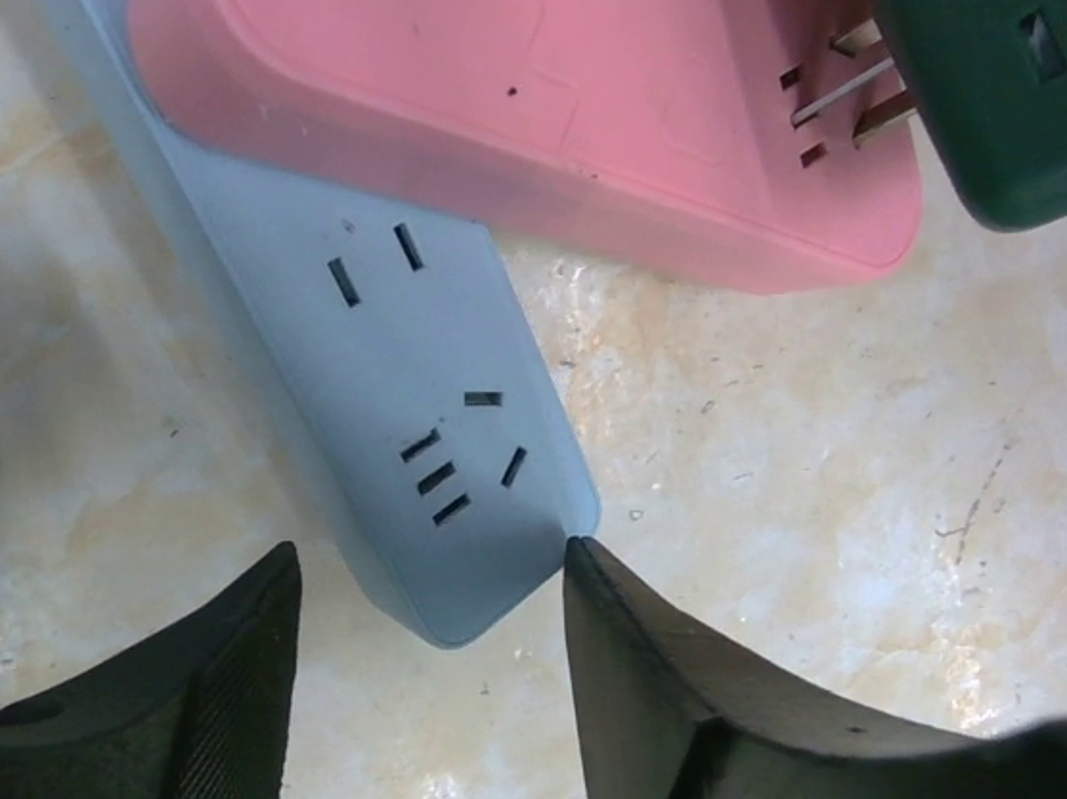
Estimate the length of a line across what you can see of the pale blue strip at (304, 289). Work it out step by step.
Real size ≈ 3.9 cm
Opposite edges: (225, 332), (444, 215)
Size in the image = √((444 − 225)² + (332 − 215)²) = 248 px
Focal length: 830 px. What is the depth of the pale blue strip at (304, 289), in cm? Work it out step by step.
Depth = focal length × real size / size in the image = 830 × 3.9 / 248 = 13.1 cm
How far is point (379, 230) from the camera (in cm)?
12.7
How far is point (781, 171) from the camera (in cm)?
13.0
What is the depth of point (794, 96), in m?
0.129
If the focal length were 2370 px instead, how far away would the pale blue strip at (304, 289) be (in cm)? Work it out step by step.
Depth = focal length × real size / size in the image = 2370 × 3.9 / 248 = 37.3 cm
